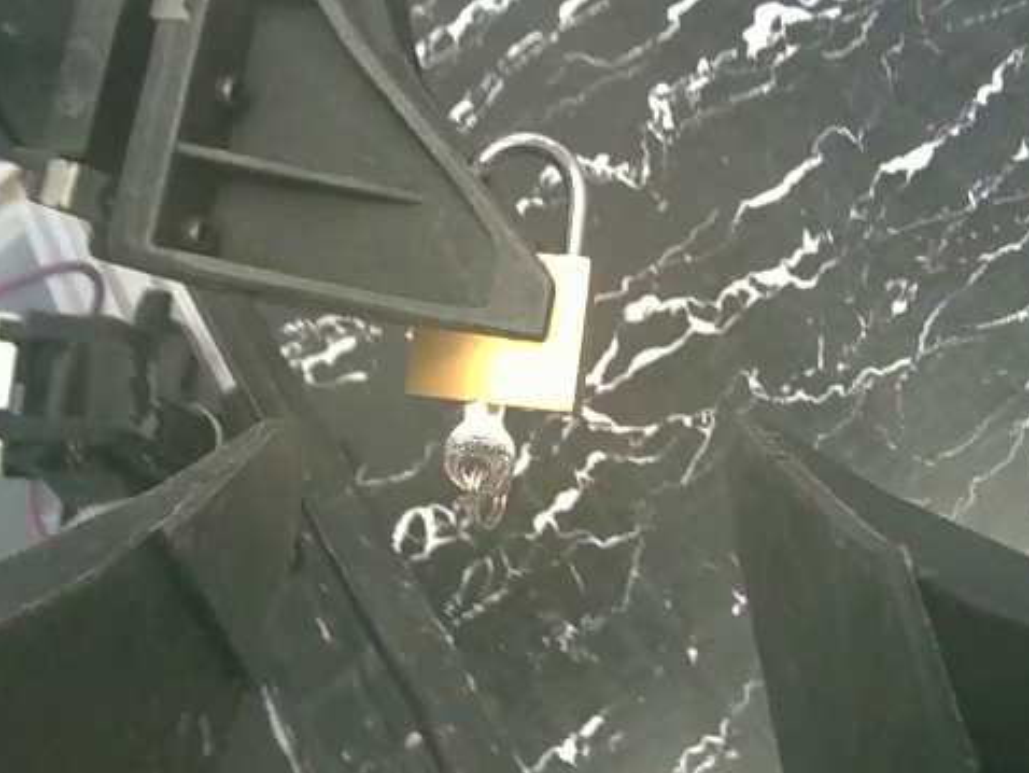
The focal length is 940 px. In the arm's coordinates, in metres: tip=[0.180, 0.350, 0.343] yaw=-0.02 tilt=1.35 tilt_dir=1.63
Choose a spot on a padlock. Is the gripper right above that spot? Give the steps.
Padlock: at (470, 367)
Spot straight below the gripper: (735, 657)
Offset right in the picture ≈ -0.011 m
Offset up in the picture ≈ 0.023 m
Picture right, in the arm's axes = (cos(yaw), sin(yaw)) = (cos(-0.02), sin(-0.02)) = (1.000, -0.020)
Picture up, in the arm's axes = (-sin(yaw), cos(yaw)) = (0.020, 1.000)
Move = offset right × picture right + offset up × picture up = -0.011 × (1.000, -0.020) + 0.023 × (0.020, 1.000) = (-0.011, 0.023) m
Target = tip + move = (0.180, 0.350) + (-0.011, 0.023) = (0.169, 0.373) m
Length of the move = √((-0.011)² + 0.023²) = 0.025 m
Lined up (within 0.02 m)? 0.025 ≥ 0.02, so no
